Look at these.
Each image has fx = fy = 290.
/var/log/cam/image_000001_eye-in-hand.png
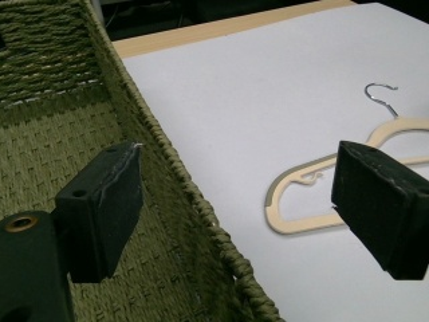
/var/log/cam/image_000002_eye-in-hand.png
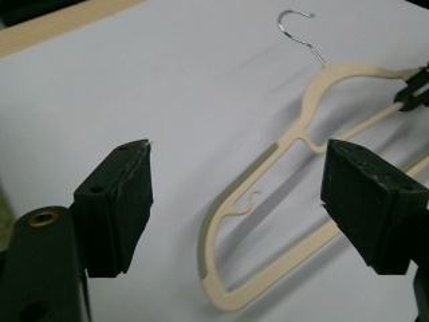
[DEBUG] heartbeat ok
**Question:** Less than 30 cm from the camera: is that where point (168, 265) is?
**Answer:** yes

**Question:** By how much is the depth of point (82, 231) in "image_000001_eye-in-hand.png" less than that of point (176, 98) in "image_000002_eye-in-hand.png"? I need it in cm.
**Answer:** 26.0

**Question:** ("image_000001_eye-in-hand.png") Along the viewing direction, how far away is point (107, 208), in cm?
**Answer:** 7.7

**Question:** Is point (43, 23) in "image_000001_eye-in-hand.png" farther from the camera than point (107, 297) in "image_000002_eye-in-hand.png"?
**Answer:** yes

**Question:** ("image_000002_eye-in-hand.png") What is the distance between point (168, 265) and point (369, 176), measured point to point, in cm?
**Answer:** 18.4

